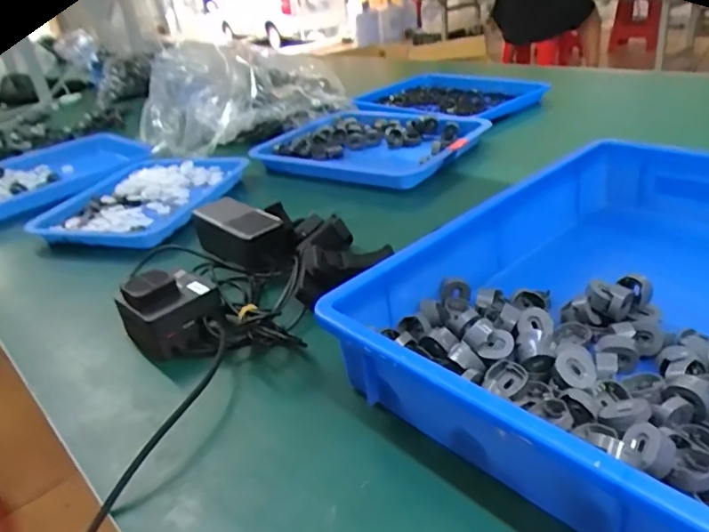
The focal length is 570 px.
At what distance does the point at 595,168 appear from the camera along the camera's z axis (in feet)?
2.030

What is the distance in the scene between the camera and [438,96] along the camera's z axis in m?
1.155

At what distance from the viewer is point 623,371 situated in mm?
406

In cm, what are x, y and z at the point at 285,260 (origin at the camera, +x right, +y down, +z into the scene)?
(-7.6, -0.6, 61.9)

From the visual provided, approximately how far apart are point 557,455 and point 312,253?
0.321m

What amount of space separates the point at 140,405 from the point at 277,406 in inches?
4.26

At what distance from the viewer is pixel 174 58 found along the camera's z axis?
1.058m

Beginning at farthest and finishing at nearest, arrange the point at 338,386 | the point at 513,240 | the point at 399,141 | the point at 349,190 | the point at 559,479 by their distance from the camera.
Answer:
the point at 399,141 > the point at 349,190 > the point at 513,240 > the point at 338,386 > the point at 559,479

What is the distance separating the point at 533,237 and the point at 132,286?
0.388m

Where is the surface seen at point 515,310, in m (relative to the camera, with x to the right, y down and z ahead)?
(0.127, 0.035, 0.448)

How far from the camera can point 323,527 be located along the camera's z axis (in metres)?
0.345

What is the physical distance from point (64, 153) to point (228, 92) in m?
0.288

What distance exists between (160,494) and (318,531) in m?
0.113

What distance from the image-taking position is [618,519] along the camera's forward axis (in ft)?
0.897

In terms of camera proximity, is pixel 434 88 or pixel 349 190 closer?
pixel 349 190

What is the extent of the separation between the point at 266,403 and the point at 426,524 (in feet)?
0.503

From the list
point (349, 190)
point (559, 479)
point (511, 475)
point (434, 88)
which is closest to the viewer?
point (559, 479)

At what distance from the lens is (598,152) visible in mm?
617

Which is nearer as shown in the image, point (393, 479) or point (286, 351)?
point (393, 479)

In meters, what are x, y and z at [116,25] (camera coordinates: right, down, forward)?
(-0.611, -0.617, 1.454)

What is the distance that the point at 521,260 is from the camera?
573 millimetres

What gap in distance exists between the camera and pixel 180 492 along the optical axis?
37.2cm

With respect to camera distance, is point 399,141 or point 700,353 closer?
point 700,353
